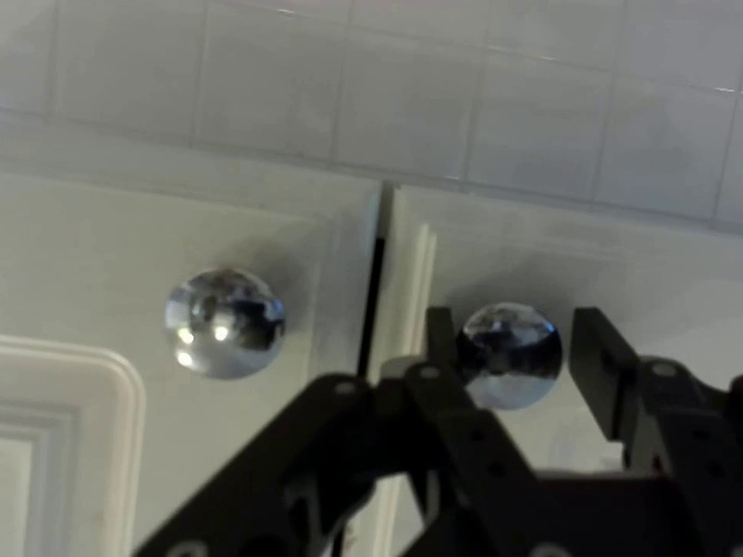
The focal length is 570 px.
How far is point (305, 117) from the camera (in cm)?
46.6
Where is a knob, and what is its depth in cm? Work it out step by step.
Location: (225, 314)
Edges: (165, 323), (284, 323)
Apparent size = 284 - 165 = 119 px
Physical size ≈ 3.2 cm
Distance from the camera = focal length × physical size / apparent size = 570 × 3.2 / 119 = 15.3 cm
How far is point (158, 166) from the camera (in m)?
0.162
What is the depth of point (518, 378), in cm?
16.3
